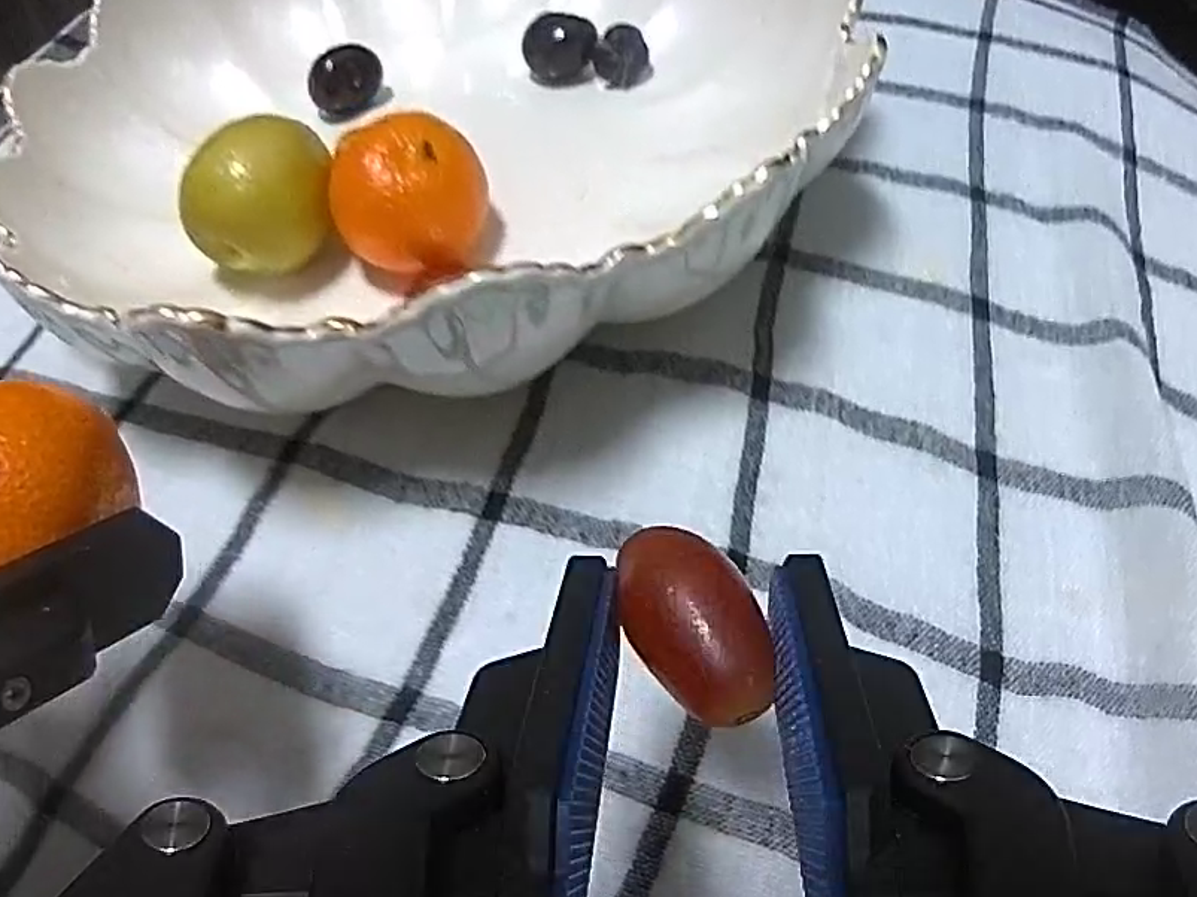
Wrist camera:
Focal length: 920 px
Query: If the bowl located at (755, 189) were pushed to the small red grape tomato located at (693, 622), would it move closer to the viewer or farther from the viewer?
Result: closer
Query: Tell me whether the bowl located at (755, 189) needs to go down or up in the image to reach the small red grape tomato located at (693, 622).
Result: down
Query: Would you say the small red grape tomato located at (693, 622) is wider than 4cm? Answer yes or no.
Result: no
